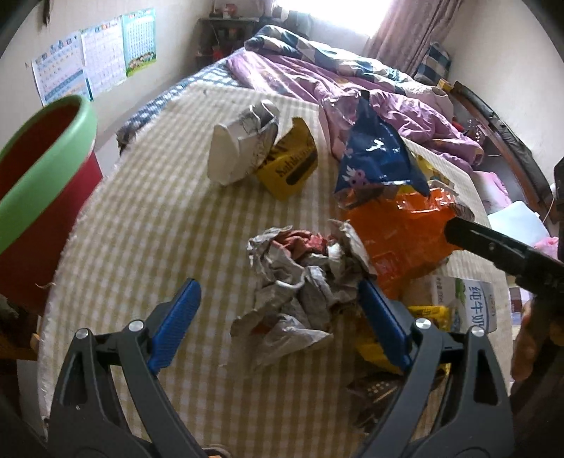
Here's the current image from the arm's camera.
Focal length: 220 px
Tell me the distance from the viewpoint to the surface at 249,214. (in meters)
0.159 meters
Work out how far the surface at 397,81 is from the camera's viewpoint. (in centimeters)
122.0 centimeters
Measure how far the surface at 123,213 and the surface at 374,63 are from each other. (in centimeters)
188.2 centimeters
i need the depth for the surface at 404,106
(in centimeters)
90.0 centimeters
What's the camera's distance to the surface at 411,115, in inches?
34.4 inches
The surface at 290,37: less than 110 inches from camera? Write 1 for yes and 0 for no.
1
